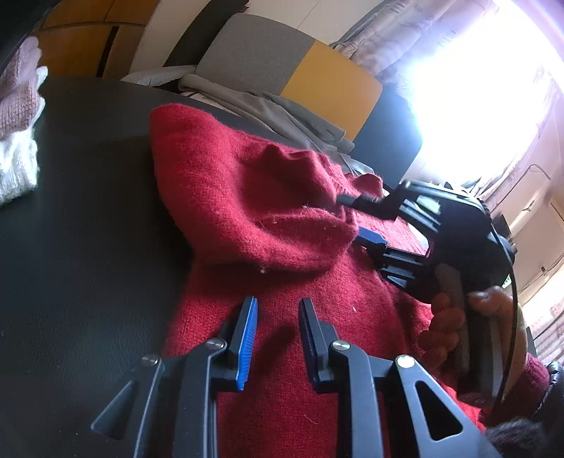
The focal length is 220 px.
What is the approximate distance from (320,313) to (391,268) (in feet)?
0.373

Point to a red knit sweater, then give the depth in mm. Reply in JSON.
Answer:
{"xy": [254, 208], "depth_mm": 153}

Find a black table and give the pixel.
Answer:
(78, 247)

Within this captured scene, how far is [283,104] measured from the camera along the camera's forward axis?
2.252 feet

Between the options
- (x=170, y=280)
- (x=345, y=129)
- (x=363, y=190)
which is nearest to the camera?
(x=170, y=280)

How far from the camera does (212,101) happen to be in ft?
1.801

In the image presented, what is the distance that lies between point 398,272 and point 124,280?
22.9 centimetres

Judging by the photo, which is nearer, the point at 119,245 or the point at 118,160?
the point at 119,245

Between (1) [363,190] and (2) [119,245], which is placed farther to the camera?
(1) [363,190]

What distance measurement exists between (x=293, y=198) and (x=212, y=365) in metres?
0.143

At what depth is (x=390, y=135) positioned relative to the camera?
835mm

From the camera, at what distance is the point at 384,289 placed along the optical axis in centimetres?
18.5

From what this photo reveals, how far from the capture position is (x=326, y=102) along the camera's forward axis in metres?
0.738

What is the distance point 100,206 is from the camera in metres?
0.110

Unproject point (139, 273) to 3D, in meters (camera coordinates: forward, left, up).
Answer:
(0.103, 0.076, -0.015)

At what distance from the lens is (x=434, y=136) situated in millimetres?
1008

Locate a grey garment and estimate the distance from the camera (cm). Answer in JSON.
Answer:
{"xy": [275, 113], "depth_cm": 62.1}

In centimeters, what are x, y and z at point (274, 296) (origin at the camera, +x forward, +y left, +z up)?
(13.0, 0.1, -3.1)

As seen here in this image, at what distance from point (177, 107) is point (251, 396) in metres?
0.224

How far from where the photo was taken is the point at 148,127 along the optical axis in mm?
194
